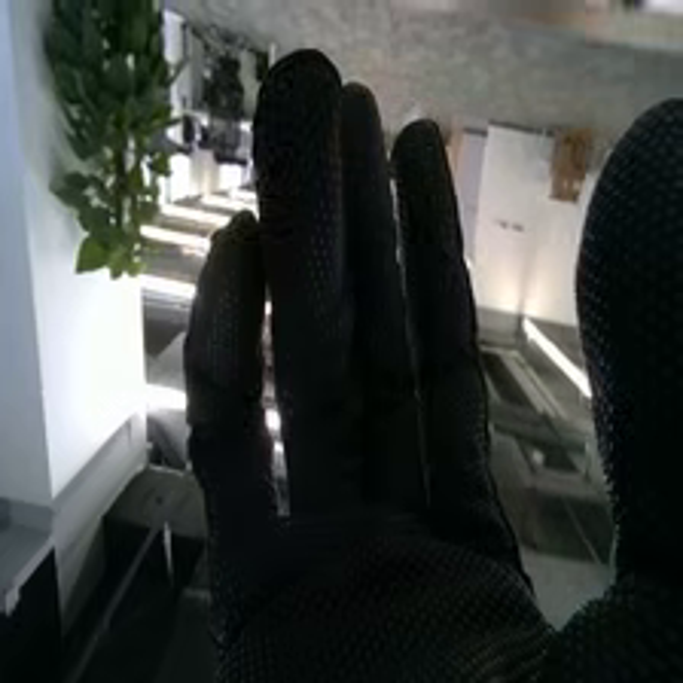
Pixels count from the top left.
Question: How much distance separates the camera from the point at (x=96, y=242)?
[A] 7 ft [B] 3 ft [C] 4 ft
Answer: A

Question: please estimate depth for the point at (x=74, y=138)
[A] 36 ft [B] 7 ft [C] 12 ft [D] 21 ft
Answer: B

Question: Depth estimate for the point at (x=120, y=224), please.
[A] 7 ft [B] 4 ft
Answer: A

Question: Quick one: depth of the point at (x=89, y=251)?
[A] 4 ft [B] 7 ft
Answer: B

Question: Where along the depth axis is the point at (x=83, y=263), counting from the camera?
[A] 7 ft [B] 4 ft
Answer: A

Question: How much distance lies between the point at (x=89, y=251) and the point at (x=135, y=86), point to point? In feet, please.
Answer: 2 ft

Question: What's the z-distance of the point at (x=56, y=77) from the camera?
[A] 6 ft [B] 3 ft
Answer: A

